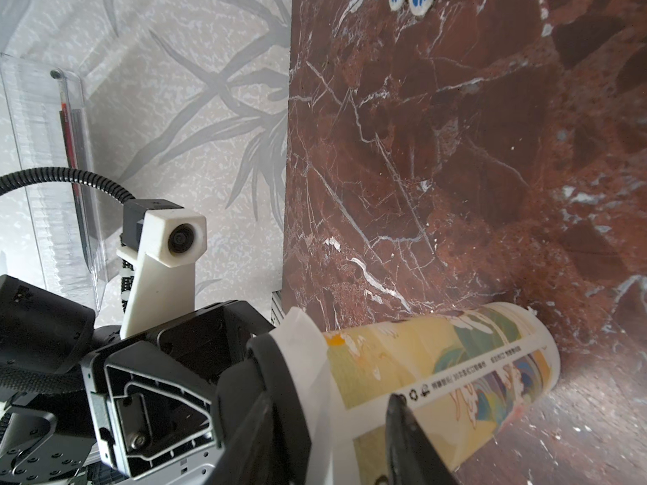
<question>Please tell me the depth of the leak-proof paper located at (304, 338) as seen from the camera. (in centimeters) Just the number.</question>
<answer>11.4</answer>
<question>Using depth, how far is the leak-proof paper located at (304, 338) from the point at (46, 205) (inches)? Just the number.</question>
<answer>23.2</answer>
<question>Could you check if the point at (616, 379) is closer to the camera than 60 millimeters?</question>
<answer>No</answer>
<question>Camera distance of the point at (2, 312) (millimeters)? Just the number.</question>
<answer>180</answer>
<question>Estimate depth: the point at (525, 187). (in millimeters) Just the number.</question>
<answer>183</answer>
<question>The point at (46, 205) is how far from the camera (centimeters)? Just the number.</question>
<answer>48.0</answer>
